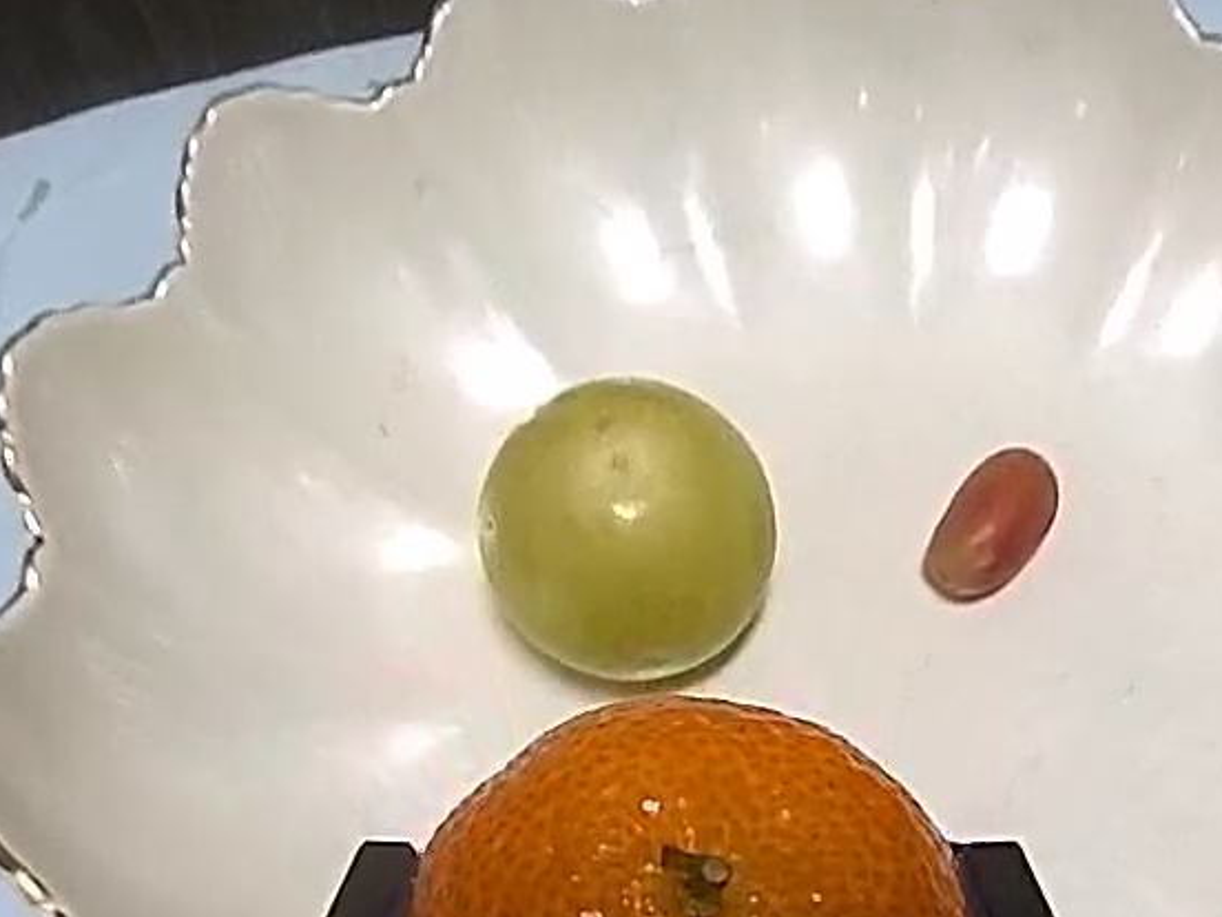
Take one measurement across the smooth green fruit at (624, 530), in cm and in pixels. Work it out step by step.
Physical span ≈ 4.6 cm
Opposite edges: (479, 530), (773, 530)
Span in the image = 773 - 479 = 294 px
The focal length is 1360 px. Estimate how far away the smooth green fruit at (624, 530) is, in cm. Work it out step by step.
Depth = focal length × physical span / span in the image = 1360 × 4.6 / 294 = 21.3 cm
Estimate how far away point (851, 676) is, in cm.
23.0
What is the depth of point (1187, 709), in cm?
22.3
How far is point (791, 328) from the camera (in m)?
0.273
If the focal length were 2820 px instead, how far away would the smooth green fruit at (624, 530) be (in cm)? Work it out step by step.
Depth = focal length × physical span / span in the image = 2820 × 4.6 / 294 = 44.1 cm
